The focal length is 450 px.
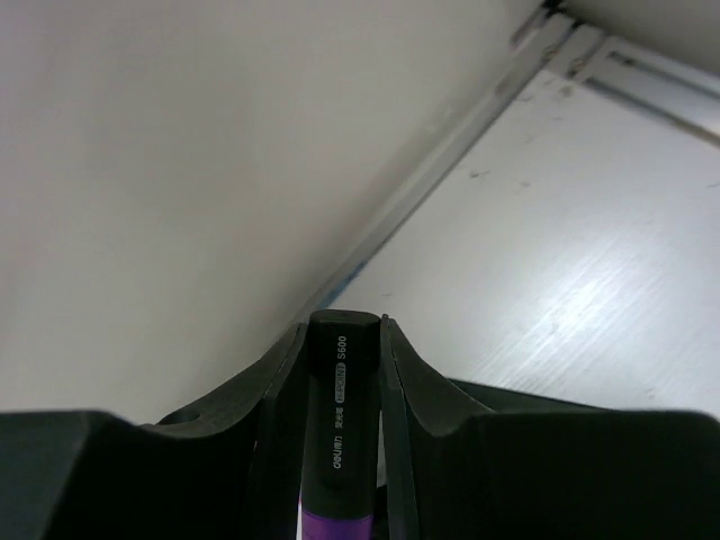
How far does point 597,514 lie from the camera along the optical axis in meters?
0.029

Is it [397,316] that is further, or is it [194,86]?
[397,316]

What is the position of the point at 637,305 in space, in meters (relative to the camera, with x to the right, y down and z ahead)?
(0.196, 0.023, 0.313)

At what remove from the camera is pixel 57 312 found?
270mm

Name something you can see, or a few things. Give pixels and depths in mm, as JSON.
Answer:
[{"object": "purple marker", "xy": [341, 433], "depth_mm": 132}]

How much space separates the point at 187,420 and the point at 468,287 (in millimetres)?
322

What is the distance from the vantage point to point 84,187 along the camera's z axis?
232 millimetres

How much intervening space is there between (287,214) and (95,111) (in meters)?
0.154

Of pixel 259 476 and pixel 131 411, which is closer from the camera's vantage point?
pixel 259 476

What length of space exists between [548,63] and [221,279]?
349mm

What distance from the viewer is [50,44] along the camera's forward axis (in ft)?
0.604

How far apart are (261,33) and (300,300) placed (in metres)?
0.253

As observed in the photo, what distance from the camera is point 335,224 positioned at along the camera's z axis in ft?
1.291

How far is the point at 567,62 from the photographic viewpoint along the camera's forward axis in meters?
0.399

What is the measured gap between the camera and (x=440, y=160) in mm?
417

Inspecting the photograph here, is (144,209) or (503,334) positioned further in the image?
(503,334)

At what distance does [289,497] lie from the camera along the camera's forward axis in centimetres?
9.6

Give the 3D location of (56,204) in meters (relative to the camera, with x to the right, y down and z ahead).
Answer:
(-0.158, -0.036, 0.228)
